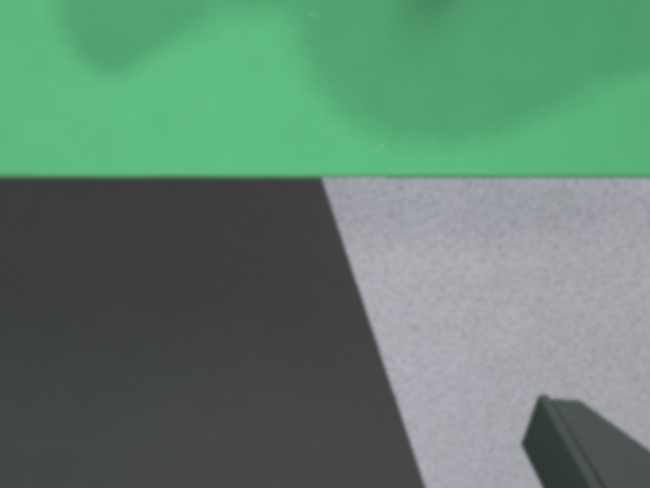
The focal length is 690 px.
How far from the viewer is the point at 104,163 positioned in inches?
6.53

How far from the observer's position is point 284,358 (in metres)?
0.540

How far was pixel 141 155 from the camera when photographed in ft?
0.546

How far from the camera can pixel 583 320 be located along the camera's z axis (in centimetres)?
104.0

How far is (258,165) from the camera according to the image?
0.173 m
